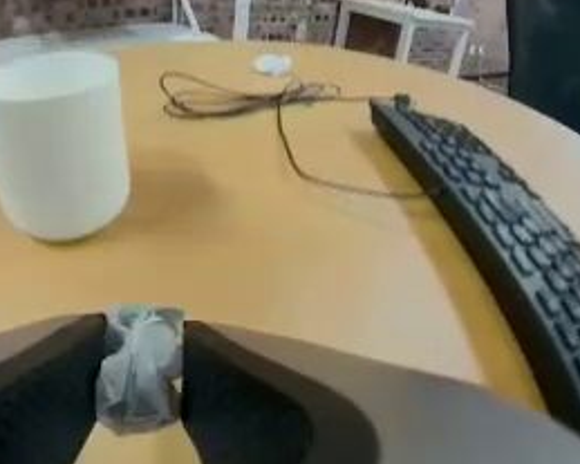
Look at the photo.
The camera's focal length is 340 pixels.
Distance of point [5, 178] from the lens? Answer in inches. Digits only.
5.1
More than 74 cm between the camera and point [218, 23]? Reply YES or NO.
YES.
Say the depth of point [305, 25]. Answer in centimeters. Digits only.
195.1
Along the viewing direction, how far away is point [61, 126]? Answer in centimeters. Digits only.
12.3
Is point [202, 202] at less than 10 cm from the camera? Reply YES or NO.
NO.
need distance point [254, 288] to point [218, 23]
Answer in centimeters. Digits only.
186.1
